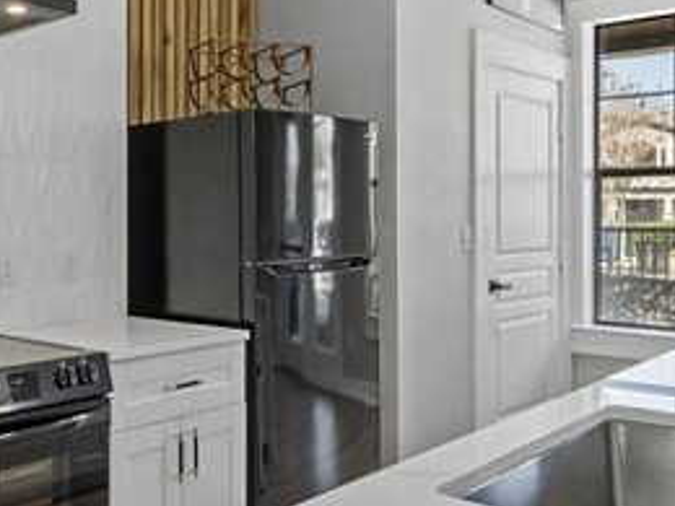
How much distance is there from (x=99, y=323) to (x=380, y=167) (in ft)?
4.25

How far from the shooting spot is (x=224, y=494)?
2704mm

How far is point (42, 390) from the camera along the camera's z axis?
2.07 meters

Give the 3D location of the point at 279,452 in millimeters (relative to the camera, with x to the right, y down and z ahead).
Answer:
(-201, 657, 2861)

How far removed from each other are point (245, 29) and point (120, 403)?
6.78ft

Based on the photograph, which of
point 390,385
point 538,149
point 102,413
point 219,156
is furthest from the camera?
point 538,149

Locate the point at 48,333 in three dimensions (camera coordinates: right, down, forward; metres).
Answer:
(-0.94, 0.26, 2.68)

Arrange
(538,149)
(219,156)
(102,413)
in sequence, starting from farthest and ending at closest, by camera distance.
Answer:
1. (538,149)
2. (219,156)
3. (102,413)

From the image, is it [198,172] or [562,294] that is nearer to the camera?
[198,172]

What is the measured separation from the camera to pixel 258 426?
2803 millimetres

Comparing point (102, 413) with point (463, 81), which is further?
point (463, 81)

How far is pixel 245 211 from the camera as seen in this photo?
2.76 m

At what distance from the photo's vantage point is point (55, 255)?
9.45 feet

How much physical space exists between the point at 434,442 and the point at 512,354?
32.2 inches

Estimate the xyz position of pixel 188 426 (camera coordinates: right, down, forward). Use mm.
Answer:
(-451, 518, 2548)

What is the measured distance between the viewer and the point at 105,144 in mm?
3048

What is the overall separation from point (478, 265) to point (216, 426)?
1.78 meters

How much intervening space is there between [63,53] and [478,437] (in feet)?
6.85

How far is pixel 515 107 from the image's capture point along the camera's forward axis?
433cm

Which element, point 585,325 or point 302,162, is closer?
point 302,162

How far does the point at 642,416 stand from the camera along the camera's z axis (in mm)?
1661

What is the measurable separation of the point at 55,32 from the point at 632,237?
3.36 m

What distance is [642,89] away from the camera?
15.9 ft
